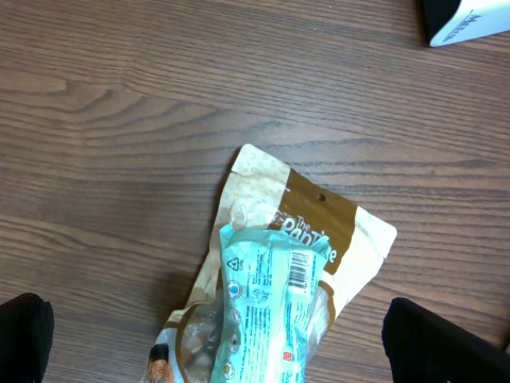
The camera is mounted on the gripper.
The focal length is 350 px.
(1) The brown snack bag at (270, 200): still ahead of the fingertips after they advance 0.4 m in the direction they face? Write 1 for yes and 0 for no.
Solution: 0
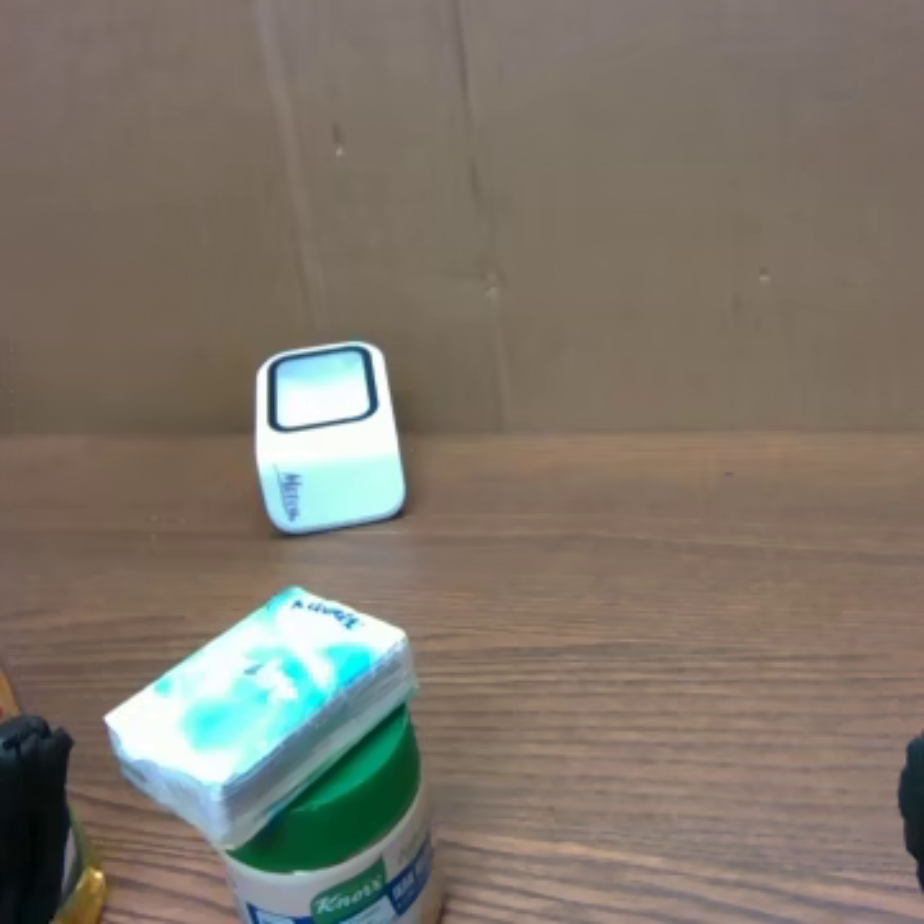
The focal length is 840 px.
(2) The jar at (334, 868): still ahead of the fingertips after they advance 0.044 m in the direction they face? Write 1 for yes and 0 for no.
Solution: 1
